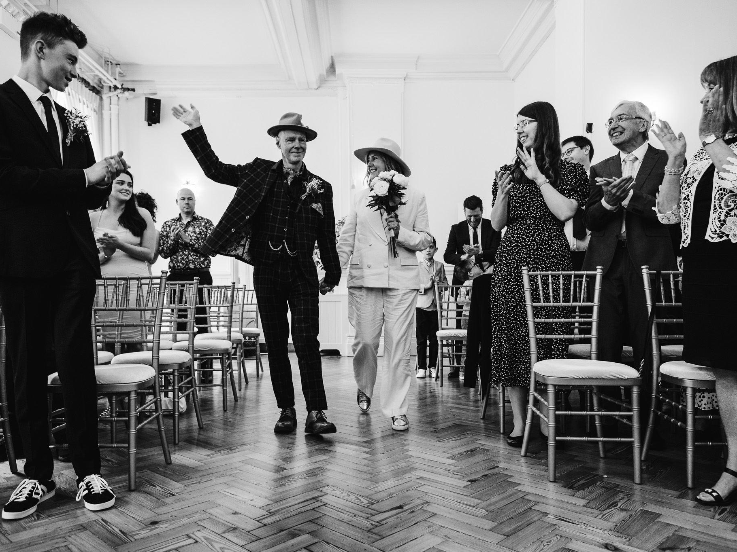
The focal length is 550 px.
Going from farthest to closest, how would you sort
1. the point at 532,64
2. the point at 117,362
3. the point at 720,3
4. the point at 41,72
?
the point at 532,64 > the point at 720,3 > the point at 117,362 > the point at 41,72

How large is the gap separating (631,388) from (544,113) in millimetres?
1444

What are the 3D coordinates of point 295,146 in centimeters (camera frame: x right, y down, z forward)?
(-44, -78, 331)

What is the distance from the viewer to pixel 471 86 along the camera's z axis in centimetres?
817

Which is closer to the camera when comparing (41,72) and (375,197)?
(41,72)

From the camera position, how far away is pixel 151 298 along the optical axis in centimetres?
289

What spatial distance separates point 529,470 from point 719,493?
75 centimetres

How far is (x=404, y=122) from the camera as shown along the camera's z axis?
8075mm

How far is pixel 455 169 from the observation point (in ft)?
26.7

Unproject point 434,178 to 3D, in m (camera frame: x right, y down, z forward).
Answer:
(0.97, -1.44, 8.10)

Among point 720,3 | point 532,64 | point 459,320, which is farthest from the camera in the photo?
point 532,64

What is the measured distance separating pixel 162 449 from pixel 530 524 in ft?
5.94

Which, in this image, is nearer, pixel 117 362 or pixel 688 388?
pixel 688 388

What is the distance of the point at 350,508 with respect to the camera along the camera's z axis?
6.88 ft

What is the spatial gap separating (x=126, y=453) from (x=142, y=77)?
7.15 meters

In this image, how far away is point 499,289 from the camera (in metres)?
2.99

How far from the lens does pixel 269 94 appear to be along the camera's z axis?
8508 mm

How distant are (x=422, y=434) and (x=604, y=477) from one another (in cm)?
111

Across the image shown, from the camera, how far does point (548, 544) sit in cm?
176

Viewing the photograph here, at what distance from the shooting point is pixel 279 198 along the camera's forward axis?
3.27 meters

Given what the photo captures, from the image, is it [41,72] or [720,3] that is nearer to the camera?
[41,72]

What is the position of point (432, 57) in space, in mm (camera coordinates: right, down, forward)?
(939, -3208, 8011)

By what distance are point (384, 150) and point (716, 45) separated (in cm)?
286
